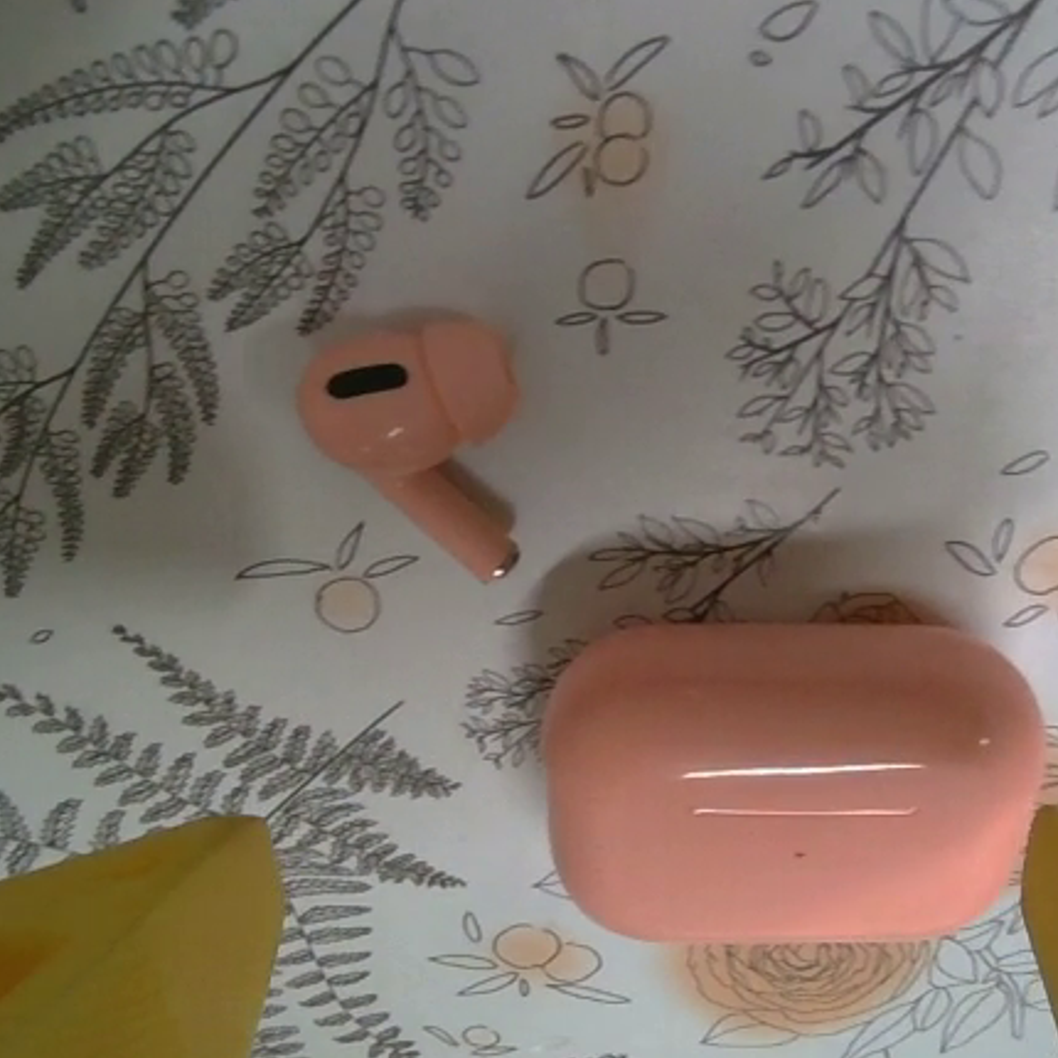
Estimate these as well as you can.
Which half of the photo could be discarded by mistake without losing the salmon-pink plastic charging case at <763, 783>, left or right? Answer: left
Pulling the salmon-pink plastic charging case at <763, 783> toward the side edge of the photo it's farthest from: right or left? Answer: left
